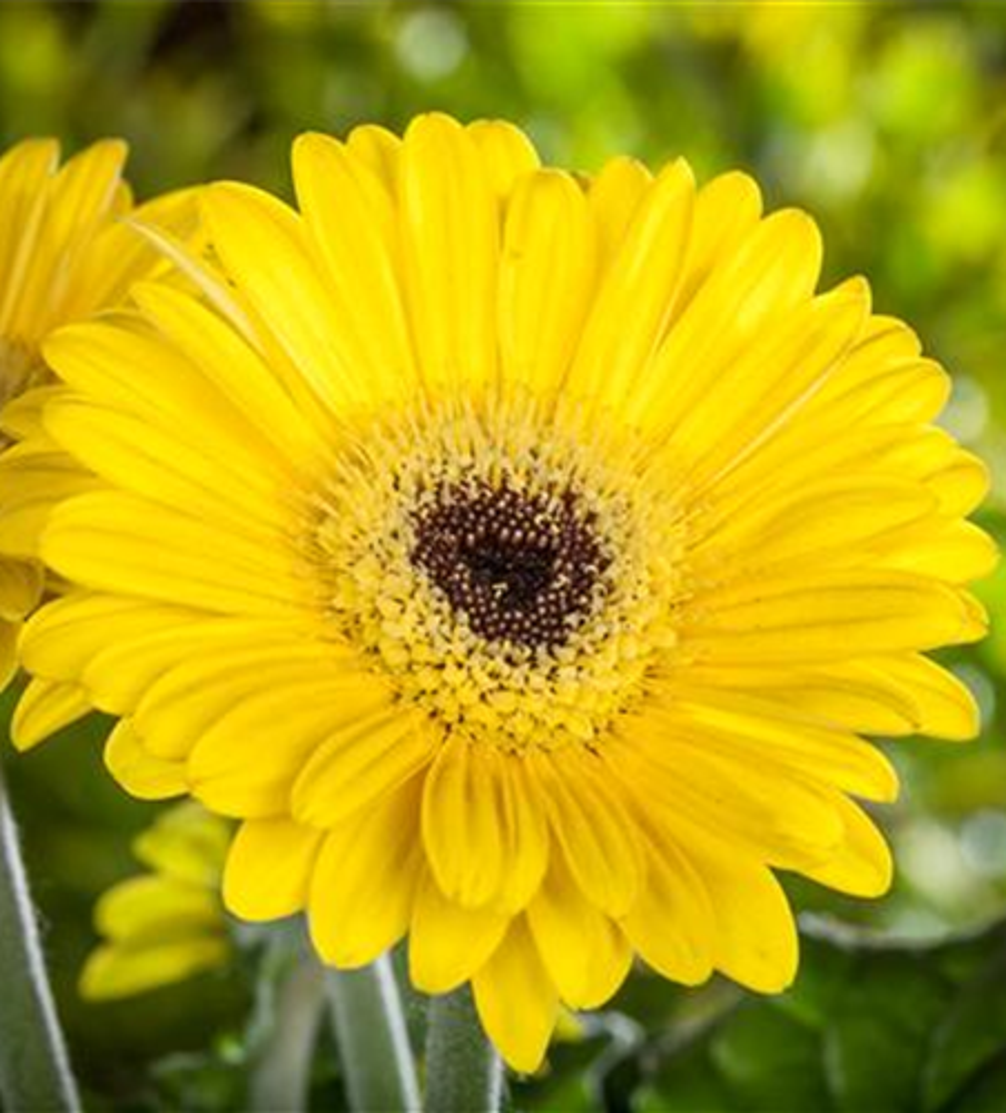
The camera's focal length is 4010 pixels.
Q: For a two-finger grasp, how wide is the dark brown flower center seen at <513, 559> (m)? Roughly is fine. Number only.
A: 0.02
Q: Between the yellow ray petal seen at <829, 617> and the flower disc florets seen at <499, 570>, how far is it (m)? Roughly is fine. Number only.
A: 0.06
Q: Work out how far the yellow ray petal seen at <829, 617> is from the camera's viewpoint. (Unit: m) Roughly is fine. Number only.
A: 0.38
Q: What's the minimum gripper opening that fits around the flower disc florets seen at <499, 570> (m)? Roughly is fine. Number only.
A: 0.04
